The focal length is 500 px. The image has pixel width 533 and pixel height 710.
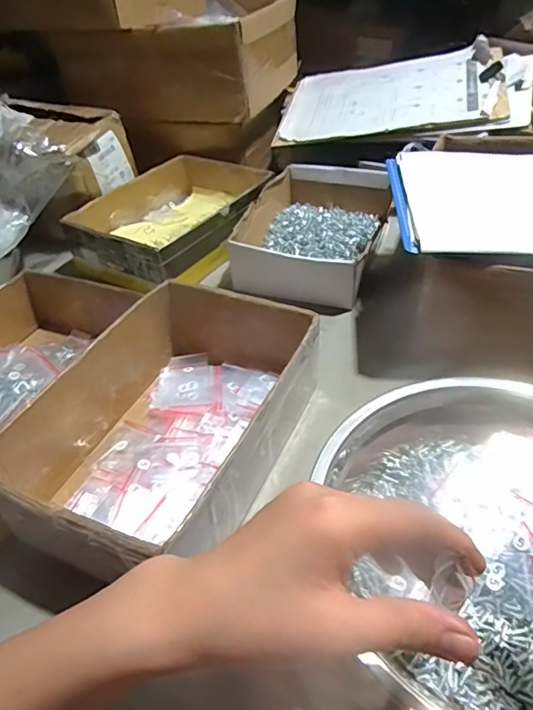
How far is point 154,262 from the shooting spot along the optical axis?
56.7cm

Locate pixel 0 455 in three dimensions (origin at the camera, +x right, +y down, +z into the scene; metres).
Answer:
(-0.190, 0.072, 0.357)

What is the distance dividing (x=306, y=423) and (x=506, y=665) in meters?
0.23

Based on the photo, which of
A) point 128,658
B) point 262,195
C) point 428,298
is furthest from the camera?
point 262,195

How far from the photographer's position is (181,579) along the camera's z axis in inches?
8.93

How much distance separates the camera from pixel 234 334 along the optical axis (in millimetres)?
494

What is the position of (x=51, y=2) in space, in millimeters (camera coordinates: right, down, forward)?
(-281, -461, 670)

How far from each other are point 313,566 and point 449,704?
0.14 metres

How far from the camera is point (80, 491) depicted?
15.72 inches

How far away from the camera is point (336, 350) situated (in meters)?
0.52

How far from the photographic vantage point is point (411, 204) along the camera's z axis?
483 millimetres

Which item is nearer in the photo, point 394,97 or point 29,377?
point 29,377

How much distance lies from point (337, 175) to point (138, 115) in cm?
35.7

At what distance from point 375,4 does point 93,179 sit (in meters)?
0.60

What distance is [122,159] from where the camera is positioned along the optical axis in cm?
69.8

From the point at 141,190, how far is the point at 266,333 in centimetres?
38.3

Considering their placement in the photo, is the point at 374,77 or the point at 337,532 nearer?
the point at 337,532

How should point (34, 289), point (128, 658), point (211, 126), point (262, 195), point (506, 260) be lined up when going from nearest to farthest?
point (128, 658) < point (506, 260) < point (34, 289) < point (262, 195) < point (211, 126)

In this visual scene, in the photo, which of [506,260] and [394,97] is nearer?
[506,260]

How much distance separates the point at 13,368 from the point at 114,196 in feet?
1.02

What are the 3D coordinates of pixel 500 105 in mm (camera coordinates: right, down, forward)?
(311, -330, 671)

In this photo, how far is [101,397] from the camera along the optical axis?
43.1cm

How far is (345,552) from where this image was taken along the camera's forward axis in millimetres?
217
